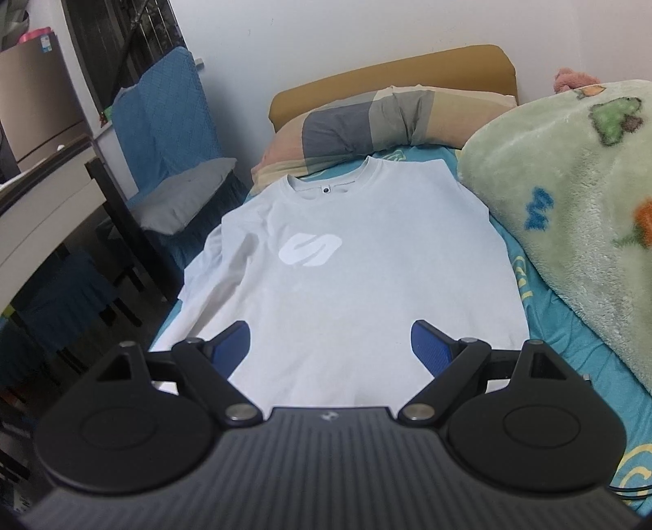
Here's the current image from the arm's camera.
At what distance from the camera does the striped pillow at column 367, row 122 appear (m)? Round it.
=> Roughly 0.63 m from the viewpoint.
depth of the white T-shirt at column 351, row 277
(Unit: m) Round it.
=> Around 0.36 m.
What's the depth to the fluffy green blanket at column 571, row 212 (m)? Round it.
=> It's about 0.24 m away.
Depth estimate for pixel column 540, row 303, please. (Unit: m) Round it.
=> Somewhere near 0.27 m.
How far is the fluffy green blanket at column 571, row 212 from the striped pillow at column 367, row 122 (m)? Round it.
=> That's roughly 0.49 m.
